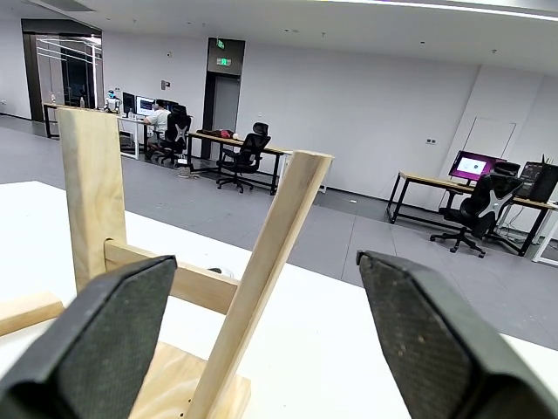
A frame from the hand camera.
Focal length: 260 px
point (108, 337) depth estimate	6.1 cm
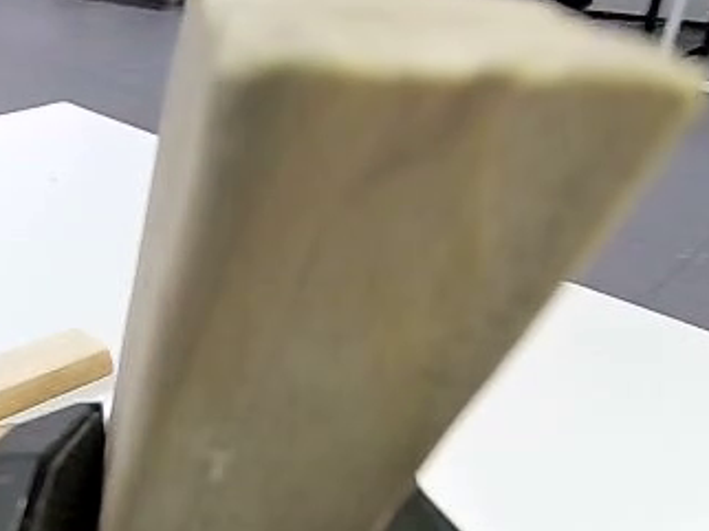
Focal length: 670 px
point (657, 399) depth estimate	35.1 cm
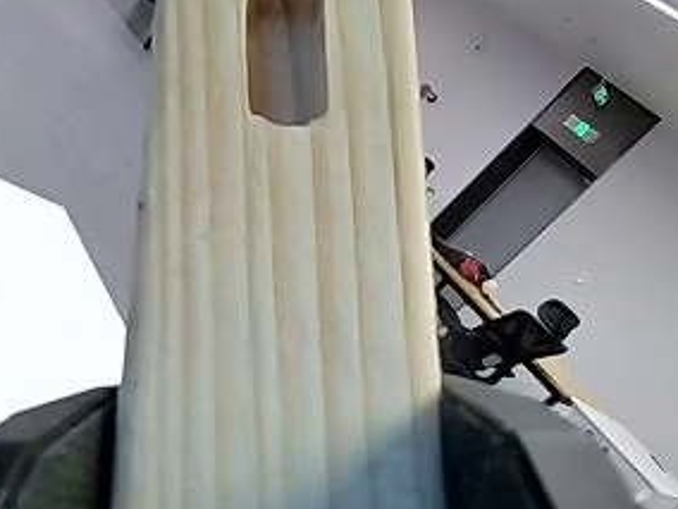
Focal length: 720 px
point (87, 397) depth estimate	8.5 cm
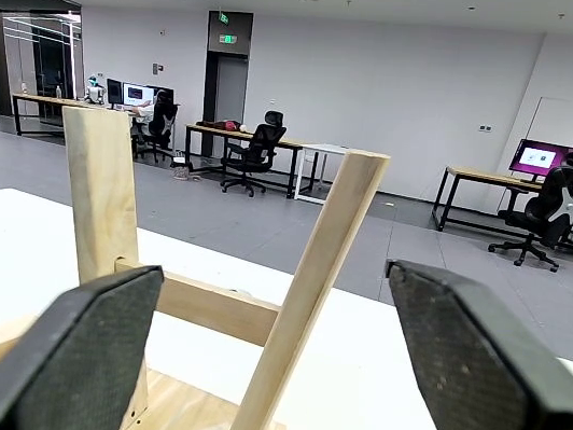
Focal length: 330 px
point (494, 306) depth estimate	6.4 cm
